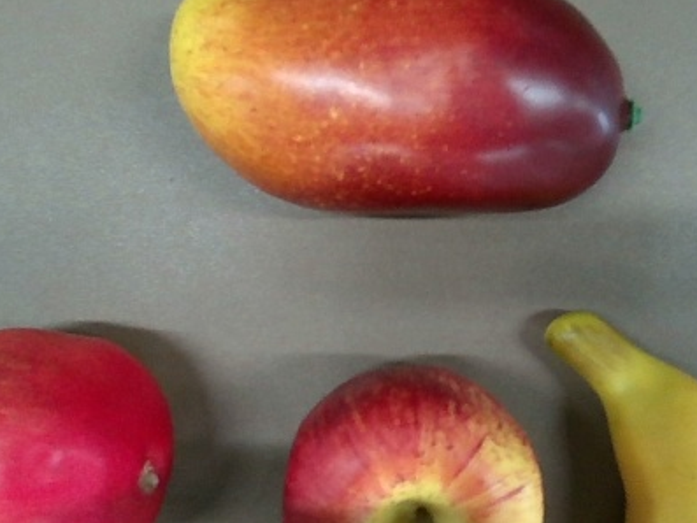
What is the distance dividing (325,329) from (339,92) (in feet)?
0.281

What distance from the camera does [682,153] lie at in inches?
8.51

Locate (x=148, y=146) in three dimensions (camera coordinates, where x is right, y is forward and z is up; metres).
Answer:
(-0.064, 0.223, 0.036)

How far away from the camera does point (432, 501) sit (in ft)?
0.527

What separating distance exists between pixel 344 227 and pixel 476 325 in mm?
54

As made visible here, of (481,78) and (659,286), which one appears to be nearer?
(481,78)

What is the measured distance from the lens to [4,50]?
0.223m

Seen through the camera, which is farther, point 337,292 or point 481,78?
point 337,292

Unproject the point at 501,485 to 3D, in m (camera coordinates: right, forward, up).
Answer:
(0.037, 0.161, -0.055)

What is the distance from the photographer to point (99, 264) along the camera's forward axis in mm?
225

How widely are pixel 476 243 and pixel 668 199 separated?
62 mm

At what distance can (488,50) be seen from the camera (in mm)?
161

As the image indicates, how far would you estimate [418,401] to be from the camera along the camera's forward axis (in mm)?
170

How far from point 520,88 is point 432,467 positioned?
9.2cm

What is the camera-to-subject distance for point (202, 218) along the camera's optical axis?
0.732 ft

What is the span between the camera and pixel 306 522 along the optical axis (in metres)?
0.165

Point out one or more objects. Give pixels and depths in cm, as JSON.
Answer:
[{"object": "banana", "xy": [689, 513], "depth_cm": 18.7}, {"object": "pink-red round fruit", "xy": [13, 460], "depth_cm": 16.0}, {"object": "apple", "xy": [411, 495], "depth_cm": 16.1}]
